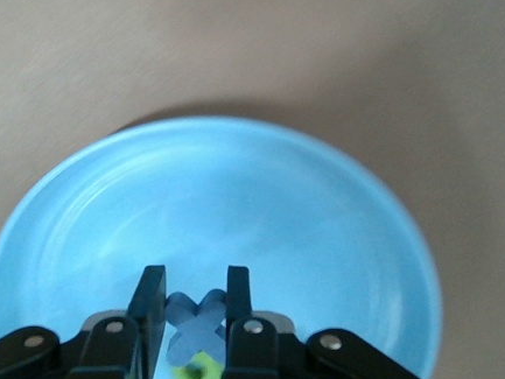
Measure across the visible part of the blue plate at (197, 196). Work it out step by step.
Real span ≈ 17.4 cm
Edges: (8, 220), (430, 256)
Span in the image = √((430 - 8)² + (256 - 220)²) = 424 px
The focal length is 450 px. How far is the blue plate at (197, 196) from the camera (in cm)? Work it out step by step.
Distance from the camera = focal length · real span / span in the image = 450 · 17.4 / 424 = 18.5 cm
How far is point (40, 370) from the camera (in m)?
0.105
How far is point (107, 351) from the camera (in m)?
0.105
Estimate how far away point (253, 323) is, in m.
0.119
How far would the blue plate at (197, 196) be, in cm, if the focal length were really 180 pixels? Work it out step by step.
Distance from the camera = focal length · real span / span in the image = 180 · 17.4 / 424 = 7.4 cm
